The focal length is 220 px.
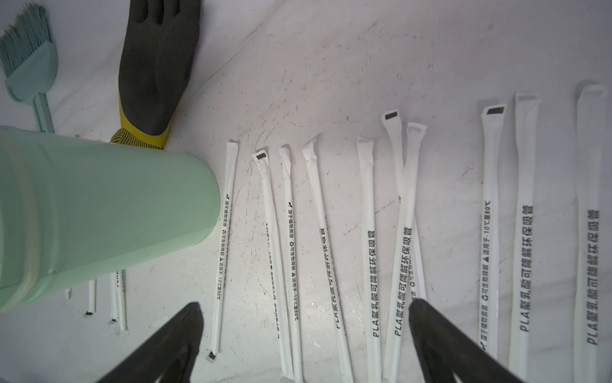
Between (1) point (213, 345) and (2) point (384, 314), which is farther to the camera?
(1) point (213, 345)

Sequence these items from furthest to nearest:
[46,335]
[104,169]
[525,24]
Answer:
[46,335], [525,24], [104,169]

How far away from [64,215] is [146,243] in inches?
2.19

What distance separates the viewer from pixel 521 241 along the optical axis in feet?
0.56

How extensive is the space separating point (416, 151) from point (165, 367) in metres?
0.20

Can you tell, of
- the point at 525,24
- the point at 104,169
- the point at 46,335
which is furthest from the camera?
the point at 46,335

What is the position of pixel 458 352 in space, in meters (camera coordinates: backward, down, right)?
(-0.069, 0.046, 0.047)

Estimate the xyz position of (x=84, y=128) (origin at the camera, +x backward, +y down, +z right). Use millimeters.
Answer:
(-309, -84, -319)

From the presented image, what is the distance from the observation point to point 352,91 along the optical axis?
0.674ft

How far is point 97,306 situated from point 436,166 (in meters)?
0.46

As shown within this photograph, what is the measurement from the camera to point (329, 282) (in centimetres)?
21.2

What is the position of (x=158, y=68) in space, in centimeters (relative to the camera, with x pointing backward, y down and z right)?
(-22.0, -11.7, -15.1)

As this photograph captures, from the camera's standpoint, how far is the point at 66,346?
0.33 m

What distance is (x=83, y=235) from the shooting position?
0.13 m

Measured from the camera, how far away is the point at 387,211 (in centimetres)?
20.0

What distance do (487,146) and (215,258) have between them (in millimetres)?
281

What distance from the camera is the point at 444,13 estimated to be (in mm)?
183

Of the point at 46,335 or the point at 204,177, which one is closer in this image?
the point at 204,177

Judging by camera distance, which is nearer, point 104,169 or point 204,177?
point 104,169

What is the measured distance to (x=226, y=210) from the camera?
24.1 cm

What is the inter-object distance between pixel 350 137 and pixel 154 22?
24.9 cm

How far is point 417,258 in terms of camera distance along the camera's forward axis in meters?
0.19
